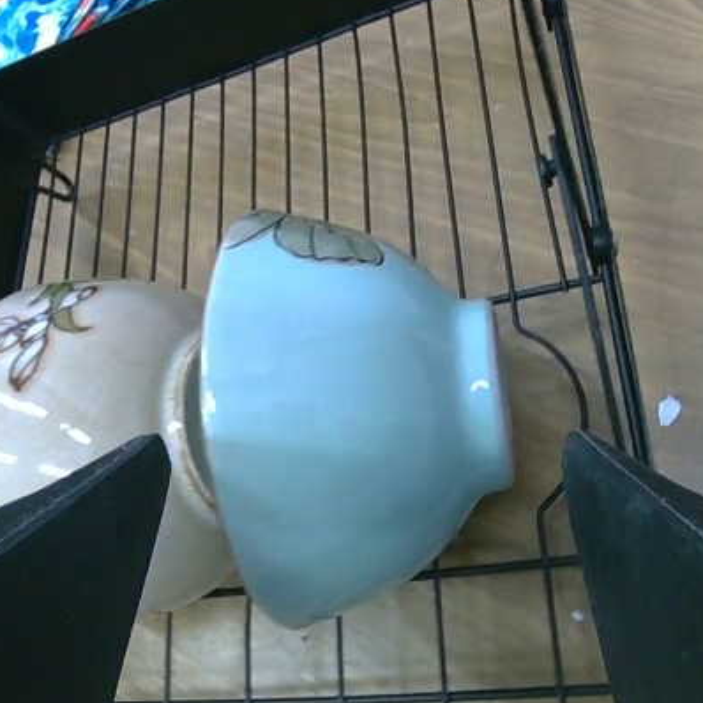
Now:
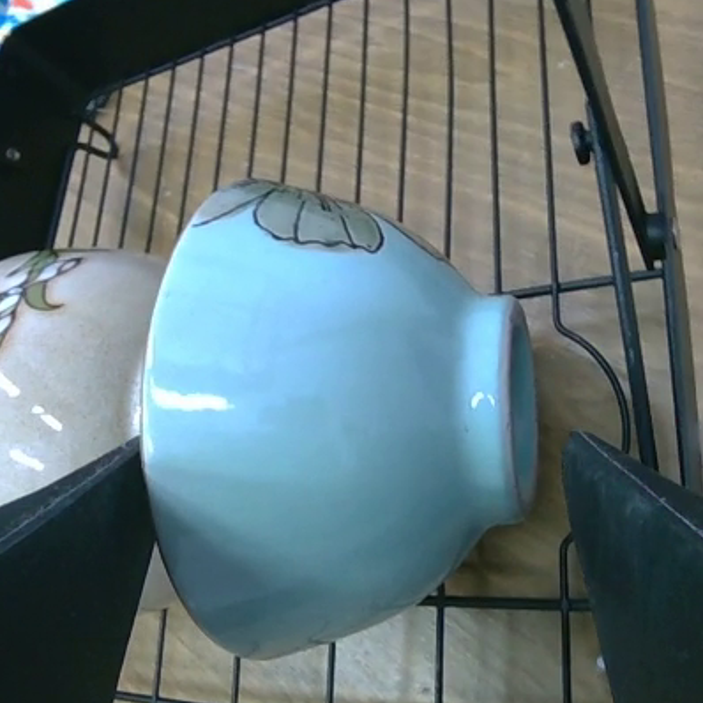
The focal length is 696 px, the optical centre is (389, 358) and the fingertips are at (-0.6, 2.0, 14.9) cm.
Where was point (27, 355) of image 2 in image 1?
[59, 375]
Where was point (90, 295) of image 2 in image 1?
[115, 317]
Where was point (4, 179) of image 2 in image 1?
out of view
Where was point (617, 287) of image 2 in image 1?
[583, 286]
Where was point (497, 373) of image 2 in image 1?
[488, 363]
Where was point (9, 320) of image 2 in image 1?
[42, 343]
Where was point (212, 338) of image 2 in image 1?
[253, 344]
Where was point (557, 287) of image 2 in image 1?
[514, 294]
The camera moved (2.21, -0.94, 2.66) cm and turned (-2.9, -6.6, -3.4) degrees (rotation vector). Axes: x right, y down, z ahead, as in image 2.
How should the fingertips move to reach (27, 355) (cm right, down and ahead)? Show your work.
In image 1: (59, 375)
Lens distortion: small
Corrected for the turn = (59, 375) rotated by (2.9, 6.6, 3.4) degrees = (153, 323)
Parallax in x = 153 - 27 = 126 px
Pixels from centre = 153 - 389 = -236 px
Depth = (focal length · move right - pixels from centre · move ahead) / parallax = (696 · 2.21 - (-236) · 2.66) / 126 = (1538.16 - (-627.76)) / 126 = 2165.92 / 126 = 17.2 cm
Right of the camera = (x - centre x) · depth / focal length = (27 - 389) · 17.2 / 696 = -8.9 cm
Down from the camera = (y - centre y) · depth / focal length = (355 - 358) · 17.2 / 696 = -0.1 cm
From the fingertips = (right, down, depth) - fingertips = (-8.9, -0.1, 17.2) - (-0.6, 2.0, 14.9) = (-8.3, -2.1, 2.3) cm
Between the fingers? no
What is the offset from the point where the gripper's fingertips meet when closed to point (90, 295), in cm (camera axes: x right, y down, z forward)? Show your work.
In image 1: (115, 317)
Lens distortion: small
Corrected for the turn = (115, 317) rotated by (2.9, 6.6, 3.4) degrees = (207, 270)
Parallax in x = 207 - 90 = 117 px
Pixels from centre = 207 - 389 = -182 px
Depth = (focal length · move right - pixels from centre · move ahead) / parallax = (696 · 2.21 - (-182) · 2.66) / 117 = (1538.16 - (-484.12)) / 117 = 2022.28 / 117 = 17.3 cm
Right of the camera = (x - centre x) · depth / focal length = (90 - 389) · 17.3 / 696 = -7.4 cm
Down from the camera = (y - centre y) · depth / focal length = (295 - 358) · 17.3 / 696 = -1.6 cm
From the fingertips = (right, down, depth) - fingertips = (-7.4, -1.6, 17.3) - (-0.6, 2.0, 14.9) = (-6.8, -3.6, 2.4) cm
Between the fingers? no
